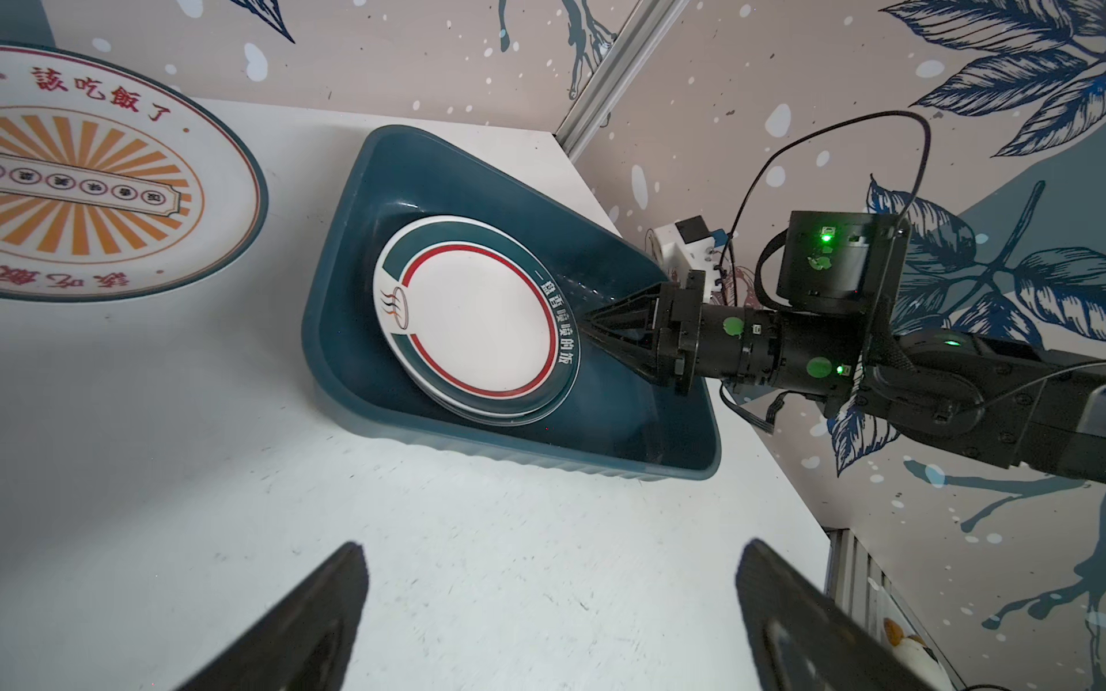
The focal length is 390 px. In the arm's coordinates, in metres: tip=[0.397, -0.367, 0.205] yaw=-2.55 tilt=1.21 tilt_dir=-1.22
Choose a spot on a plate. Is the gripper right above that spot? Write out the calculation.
Plate: at (474, 315)
Spot straight below the gripper: (362, 625)
Error right in the image ≈ 0.028 m
Error up in the image ≈ 0.204 m
Image right, in the arm's axes = (cos(yaw), sin(yaw)) = (cos(-2.55), sin(-2.55)) = (-0.830, -0.558)
Image up, in the arm's axes = (-sin(yaw), cos(yaw)) = (0.558, -0.830)
Move = error right × image right + error up × image up = 0.028 × (-0.830, -0.558) + 0.204 × (0.558, -0.830) = (0.091, -0.185) m
New position = tip + move = (0.397, -0.367) + (0.091, -0.185) = (0.488, -0.552) m
Length of the move = √(0.091² + (-0.185)²) = 0.206 m
Lined up (within 0.02 m)? 0.206 ≥ 0.02, so no
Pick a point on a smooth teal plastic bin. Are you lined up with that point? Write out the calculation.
Smooth teal plastic bin: at (624, 428)
Spot straight below the gripper: (362, 625)
Error right in the image ≈ 0.209 m
Error up in the image ≈ 0.162 m
Image right, in the arm's axes = (cos(yaw), sin(yaw)) = (cos(-2.55), sin(-2.55)) = (-0.830, -0.558)
Image up, in the arm's axes = (-sin(yaw), cos(yaw)) = (0.558, -0.830)
Move = error right × image right + error up × image up = 0.209 × (-0.830, -0.558) + 0.162 × (0.558, -0.830) = (-0.083, -0.251) m
New position = tip + move = (0.397, -0.367) + (-0.083, -0.251) = (0.314, -0.618) m
Length of the move = √((-0.083)² + (-0.251)²) = 0.264 m
Lined up (within 0.02 m)? 0.264 ≥ 0.02, so no
